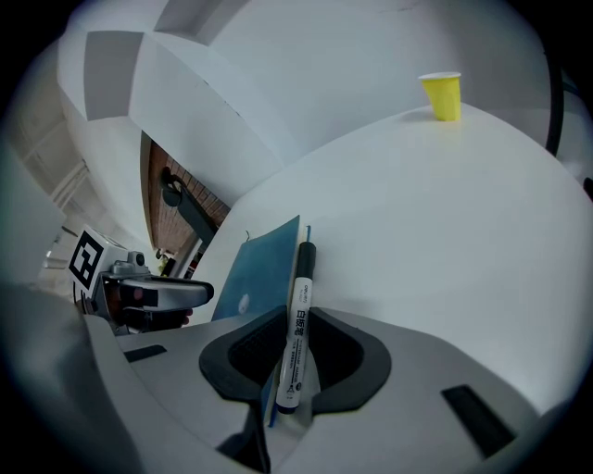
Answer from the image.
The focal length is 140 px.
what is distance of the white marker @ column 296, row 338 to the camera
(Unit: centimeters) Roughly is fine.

Around 10cm

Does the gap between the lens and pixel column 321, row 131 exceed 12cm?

Yep

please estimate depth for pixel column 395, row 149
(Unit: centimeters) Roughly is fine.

Around 16cm

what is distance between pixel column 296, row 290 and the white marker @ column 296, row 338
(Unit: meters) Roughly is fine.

Around 0.04m

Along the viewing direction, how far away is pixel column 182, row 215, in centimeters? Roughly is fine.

Around 75cm

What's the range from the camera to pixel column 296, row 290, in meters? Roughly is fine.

Around 0.12m

